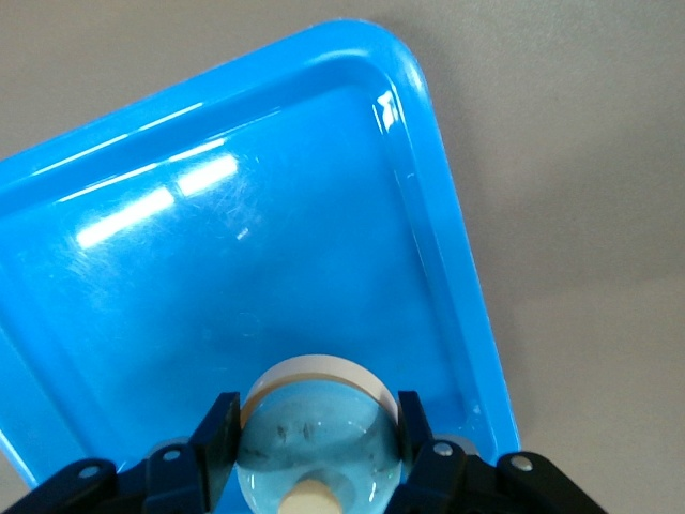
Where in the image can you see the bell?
(316, 433)

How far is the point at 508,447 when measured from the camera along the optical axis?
0.23 m

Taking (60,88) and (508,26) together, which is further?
(60,88)

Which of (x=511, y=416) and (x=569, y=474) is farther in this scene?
(x=569, y=474)

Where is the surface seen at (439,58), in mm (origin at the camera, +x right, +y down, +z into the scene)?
(45, -96, 197)

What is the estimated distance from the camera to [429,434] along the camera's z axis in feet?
0.41

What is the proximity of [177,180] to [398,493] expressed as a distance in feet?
0.66

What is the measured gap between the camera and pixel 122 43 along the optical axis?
0.702ft

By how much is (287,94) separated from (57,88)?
0.447ft

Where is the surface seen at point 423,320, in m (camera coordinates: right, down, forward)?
(0.045, 0.036, 0.238)

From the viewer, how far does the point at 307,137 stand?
8.37 inches

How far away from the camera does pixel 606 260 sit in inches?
8.61

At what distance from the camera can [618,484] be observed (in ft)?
0.87

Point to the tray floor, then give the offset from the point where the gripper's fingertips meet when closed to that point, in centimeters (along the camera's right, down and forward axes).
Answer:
[245,278], offset (-4.8, -4.8, 8.2)

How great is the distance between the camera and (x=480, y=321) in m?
0.20

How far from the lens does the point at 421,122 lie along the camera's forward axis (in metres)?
0.18

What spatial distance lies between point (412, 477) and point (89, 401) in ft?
0.93

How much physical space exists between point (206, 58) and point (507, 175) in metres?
0.17
